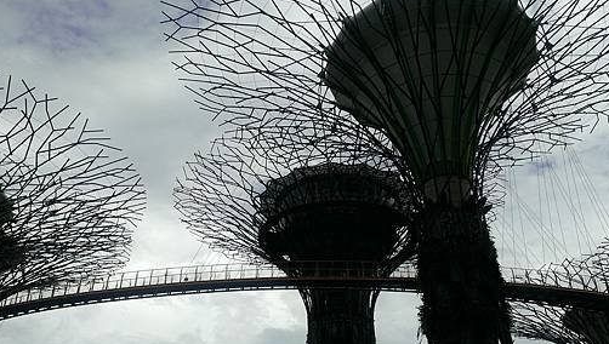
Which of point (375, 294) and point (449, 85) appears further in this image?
point (375, 294)

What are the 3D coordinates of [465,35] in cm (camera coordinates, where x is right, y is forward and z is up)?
(351, 1243, 298)

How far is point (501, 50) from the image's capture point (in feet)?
48.2

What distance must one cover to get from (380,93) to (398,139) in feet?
4.03

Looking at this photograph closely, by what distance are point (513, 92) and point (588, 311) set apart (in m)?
17.4

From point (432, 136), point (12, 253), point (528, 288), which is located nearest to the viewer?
point (432, 136)

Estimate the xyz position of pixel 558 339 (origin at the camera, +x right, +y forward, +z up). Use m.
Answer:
(12.89, 28.65, -8.52)

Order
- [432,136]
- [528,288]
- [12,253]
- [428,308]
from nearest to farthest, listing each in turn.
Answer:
[428,308] < [432,136] < [12,253] < [528,288]

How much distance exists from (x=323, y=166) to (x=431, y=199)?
543 inches

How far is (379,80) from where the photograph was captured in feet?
47.3

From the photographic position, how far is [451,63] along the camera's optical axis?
42.8 ft

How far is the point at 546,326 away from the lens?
2833cm

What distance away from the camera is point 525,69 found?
13.8 meters

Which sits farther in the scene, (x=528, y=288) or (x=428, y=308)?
(x=528, y=288)

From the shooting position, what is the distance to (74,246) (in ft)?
58.7

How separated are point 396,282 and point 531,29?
14785 millimetres

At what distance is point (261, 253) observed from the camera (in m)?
28.8

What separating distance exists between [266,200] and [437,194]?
15376 mm

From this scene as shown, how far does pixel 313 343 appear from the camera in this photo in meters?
24.6

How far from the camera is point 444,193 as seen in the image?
1233cm

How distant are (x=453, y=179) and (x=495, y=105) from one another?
226 cm

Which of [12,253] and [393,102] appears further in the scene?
[12,253]

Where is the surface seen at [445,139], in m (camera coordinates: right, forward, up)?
(3.25, 13.10, 0.74)
